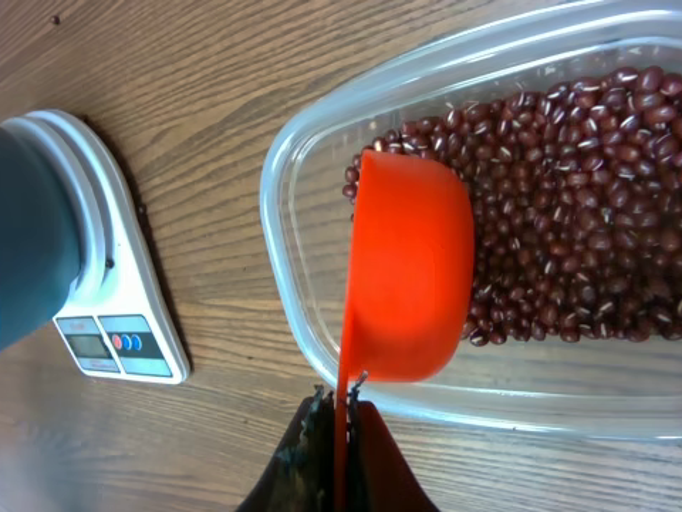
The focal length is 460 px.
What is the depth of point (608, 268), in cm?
16.1
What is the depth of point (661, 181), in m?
0.146
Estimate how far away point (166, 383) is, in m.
0.356
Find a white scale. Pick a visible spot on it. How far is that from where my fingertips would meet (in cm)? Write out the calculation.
Where the fingertips would meet: at (348, 423), depth ≈ 9.5 cm
White scale: at (115, 326), depth ≈ 36.0 cm
Ahead = object depth − fingertip depth = 36.0 − 9.5 = 26.5 cm
Right of the fingertips ≈ -18.4 cm
Down from the fingertips ≈ 2.2 cm
Straight-line distance = √(ahead² + right² + down²) = √(26.5² + (-18.4)² + 2.2²) = 32.3 cm
